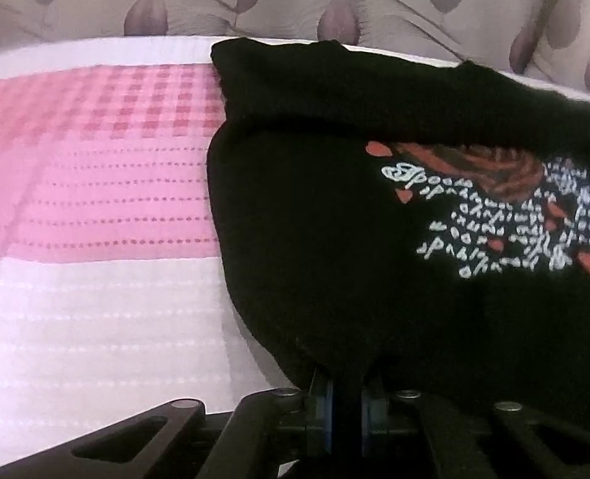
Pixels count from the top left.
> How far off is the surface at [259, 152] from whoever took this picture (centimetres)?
Estimated at 32.2 cm.
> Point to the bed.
[46, 235]
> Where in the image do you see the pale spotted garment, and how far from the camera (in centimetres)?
I'd need a view that shows the pale spotted garment, and this one doesn't.
